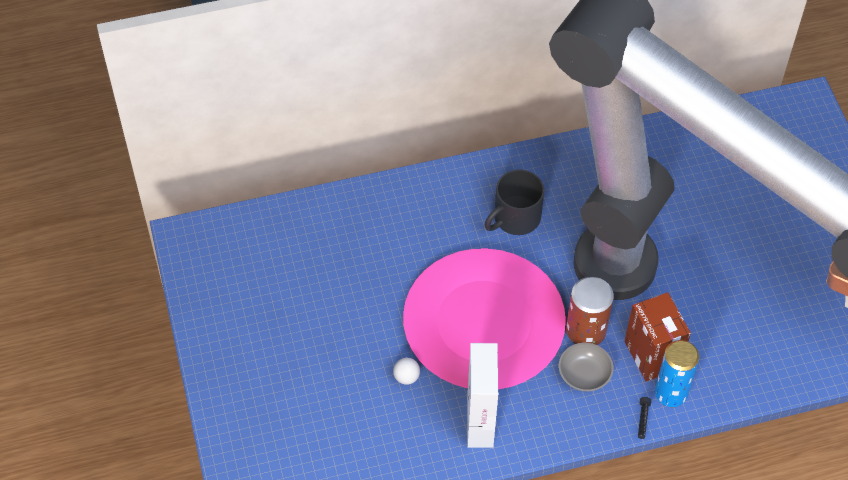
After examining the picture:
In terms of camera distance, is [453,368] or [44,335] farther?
[44,335]

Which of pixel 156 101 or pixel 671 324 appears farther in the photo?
pixel 156 101

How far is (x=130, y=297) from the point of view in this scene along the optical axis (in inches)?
142.87

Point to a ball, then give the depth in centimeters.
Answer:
[406,371], 262.9 centimeters

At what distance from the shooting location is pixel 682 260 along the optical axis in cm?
278.9

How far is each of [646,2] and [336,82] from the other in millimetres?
723

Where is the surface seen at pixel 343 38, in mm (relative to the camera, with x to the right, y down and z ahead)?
(-135, -337, 2777)

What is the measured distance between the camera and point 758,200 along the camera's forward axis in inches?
112.35

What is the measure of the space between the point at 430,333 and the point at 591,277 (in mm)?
281

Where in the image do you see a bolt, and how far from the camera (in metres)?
(643, 416), 2.617 metres

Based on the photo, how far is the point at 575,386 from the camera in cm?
264.9

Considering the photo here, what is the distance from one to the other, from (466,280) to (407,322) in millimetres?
130

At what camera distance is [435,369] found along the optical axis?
8.728 ft

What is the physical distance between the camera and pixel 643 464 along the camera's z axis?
3423mm

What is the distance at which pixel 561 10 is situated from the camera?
9.408 feet

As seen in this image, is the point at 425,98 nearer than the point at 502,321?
No

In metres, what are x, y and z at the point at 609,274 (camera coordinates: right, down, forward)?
(0.305, 0.057, 2.733)

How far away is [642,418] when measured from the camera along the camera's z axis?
261.7 centimetres

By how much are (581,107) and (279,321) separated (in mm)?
774
